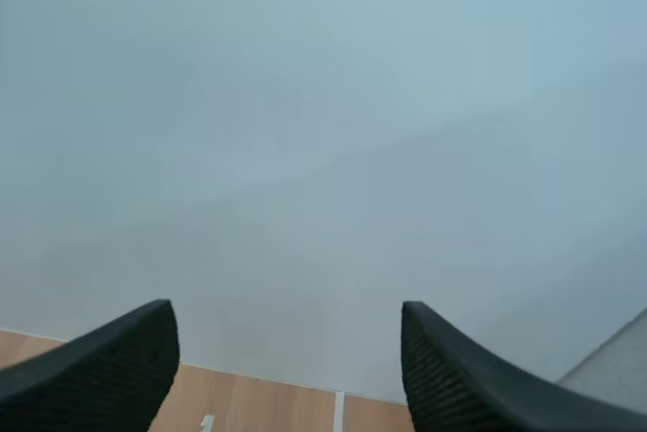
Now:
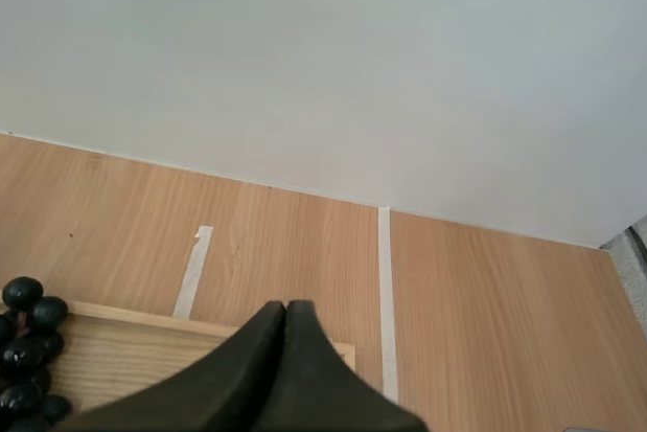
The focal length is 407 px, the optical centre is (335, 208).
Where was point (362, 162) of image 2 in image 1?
[321, 366]
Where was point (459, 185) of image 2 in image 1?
[392, 380]
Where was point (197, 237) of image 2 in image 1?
[202, 425]
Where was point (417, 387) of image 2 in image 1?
out of view
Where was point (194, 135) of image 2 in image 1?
[206, 348]
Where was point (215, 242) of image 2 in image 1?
[215, 428]
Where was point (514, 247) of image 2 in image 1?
hidden
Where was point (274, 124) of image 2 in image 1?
[260, 345]
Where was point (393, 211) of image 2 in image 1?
[347, 396]
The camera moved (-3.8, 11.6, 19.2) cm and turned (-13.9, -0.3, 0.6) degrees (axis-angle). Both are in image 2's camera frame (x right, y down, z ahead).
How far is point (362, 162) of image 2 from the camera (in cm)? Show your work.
Same point in image 1: (321, 366)
Lens distortion: small
Corrected for the turn = (321, 366) rotated by (13.9, 0.3, -0.6) degrees = (325, 260)
Parallax in y = 260 − 162 = 98 px
Pixels from centre = 260 − 208 = 52 px
Depth = (focal length × move down − pixels from centre × move ahead) / parallax = (407 × 11.6 − 52 × 19.2) / 98 = (4721.2 − 998.4) / 98 = 3722.8 / 98 = 38.0 cm
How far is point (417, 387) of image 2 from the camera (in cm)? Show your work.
Same point in image 1: out of view, so can't triangulate
Estimated depth ≈ 31.7 cm
